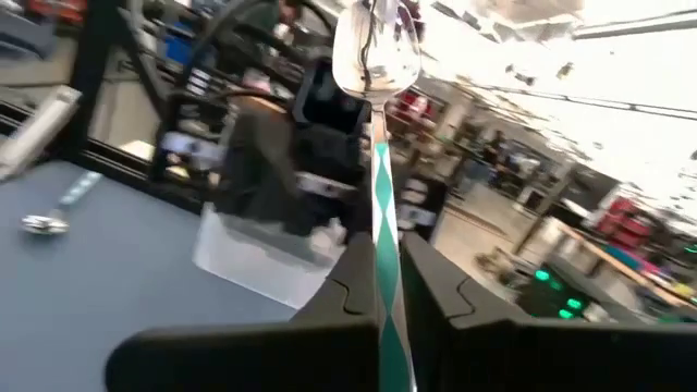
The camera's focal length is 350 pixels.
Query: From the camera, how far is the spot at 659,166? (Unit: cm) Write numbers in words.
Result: Three hundred seventy-one centimetres
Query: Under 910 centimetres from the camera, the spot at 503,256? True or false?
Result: True
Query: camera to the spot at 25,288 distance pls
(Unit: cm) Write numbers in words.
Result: Thirty-two centimetres
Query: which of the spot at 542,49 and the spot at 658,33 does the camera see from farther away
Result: The spot at 542,49
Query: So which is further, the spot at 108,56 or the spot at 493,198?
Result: The spot at 493,198
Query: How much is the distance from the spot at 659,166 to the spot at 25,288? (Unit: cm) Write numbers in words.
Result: Four hundred ninety-four centimetres
